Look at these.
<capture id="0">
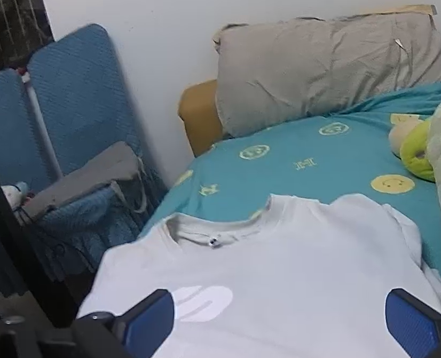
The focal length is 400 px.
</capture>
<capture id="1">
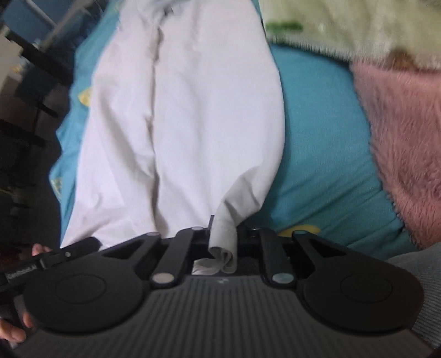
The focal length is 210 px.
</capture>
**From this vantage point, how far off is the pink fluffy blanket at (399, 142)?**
12.5cm

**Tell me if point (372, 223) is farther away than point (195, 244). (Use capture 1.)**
Yep

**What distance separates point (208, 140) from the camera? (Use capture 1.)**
20.7cm

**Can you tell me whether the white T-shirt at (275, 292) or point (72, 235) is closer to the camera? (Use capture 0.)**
The white T-shirt at (275, 292)

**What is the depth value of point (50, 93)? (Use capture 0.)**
136.5cm

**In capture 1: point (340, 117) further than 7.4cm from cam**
Yep

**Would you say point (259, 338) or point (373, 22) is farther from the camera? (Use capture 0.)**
Point (373, 22)

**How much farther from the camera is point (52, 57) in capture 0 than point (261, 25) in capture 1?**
110.5cm

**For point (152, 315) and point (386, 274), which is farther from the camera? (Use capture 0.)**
Point (386, 274)

